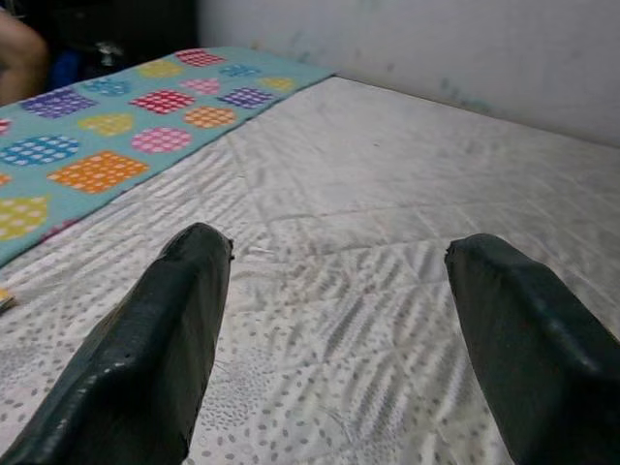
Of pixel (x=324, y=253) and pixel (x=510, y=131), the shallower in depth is pixel (x=324, y=253).
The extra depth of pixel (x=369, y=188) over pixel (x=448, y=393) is 33.1cm.
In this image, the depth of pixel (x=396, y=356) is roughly 47.7cm.
